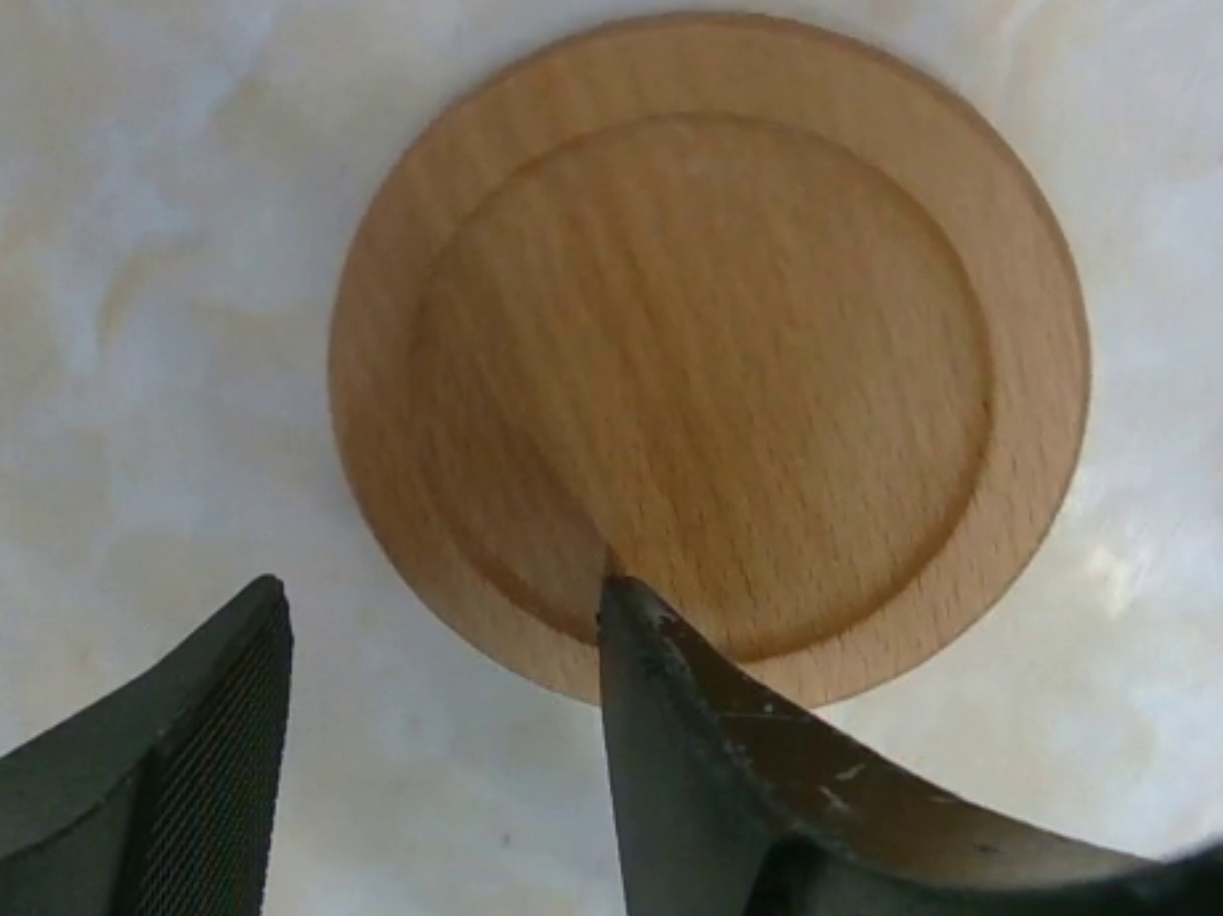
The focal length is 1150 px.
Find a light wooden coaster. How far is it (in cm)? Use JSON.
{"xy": [709, 327], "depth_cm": 13.8}
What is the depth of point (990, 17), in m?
0.122
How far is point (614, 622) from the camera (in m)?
0.136
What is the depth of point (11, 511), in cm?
17.9
